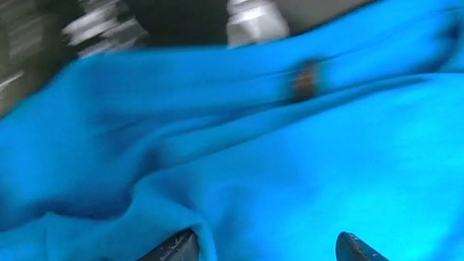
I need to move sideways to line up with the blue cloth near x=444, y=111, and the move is 7.8cm right.
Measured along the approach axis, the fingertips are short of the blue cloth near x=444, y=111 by 5.8cm.
